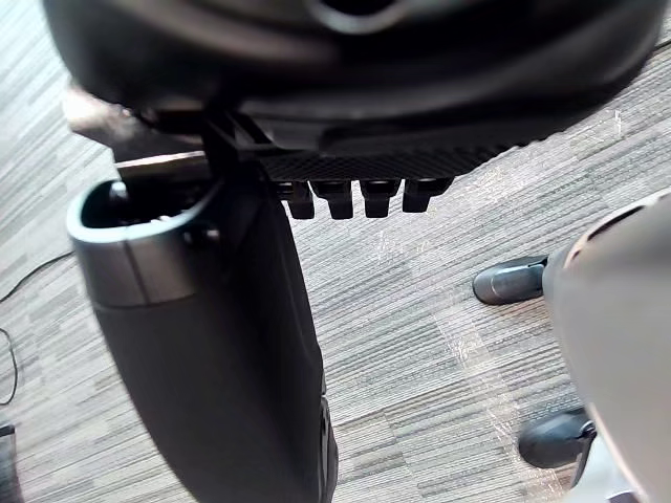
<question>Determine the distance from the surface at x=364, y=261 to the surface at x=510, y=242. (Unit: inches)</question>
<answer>9.7 in</answer>
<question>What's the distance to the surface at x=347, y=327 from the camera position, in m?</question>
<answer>0.589 m</answer>
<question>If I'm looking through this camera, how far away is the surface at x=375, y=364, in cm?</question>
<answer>57.1 cm</answer>
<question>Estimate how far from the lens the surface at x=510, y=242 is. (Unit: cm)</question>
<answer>51.9 cm</answer>
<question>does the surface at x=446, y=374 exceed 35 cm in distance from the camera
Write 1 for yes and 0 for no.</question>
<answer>1</answer>
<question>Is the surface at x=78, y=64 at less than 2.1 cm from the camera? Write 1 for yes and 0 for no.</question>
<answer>0</answer>
